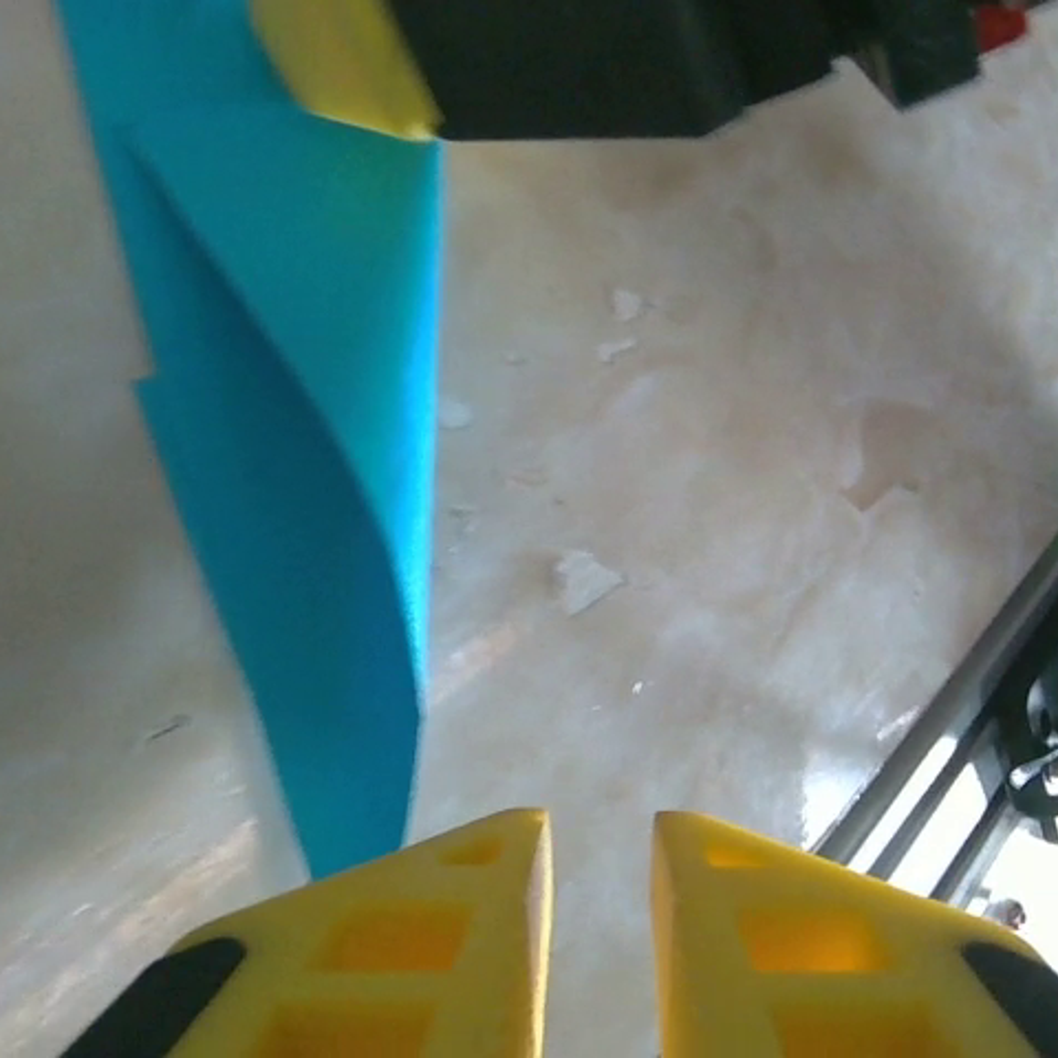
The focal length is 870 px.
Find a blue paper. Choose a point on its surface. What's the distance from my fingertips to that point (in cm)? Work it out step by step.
Where the fingertips would meet: pixel (603, 852), depth: about 9.4 cm
Blue paper: pixel (281, 230), depth: about 13.2 cm
Ahead = object depth - fingertip depth = 13.2 - 9.4 = 3.8 cm
Right of the fingertips: about -4.9 cm
Down from the fingertips: about -8.1 cm
Straight-line distance = sqrt(ahead^2 + right^2 + down^2) = sqrt(3.8^2 + (-4.9)^2 + (-8.1)^2) = 10.2 cm
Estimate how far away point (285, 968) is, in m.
0.06
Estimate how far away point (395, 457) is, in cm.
14.2
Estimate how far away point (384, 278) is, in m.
0.14
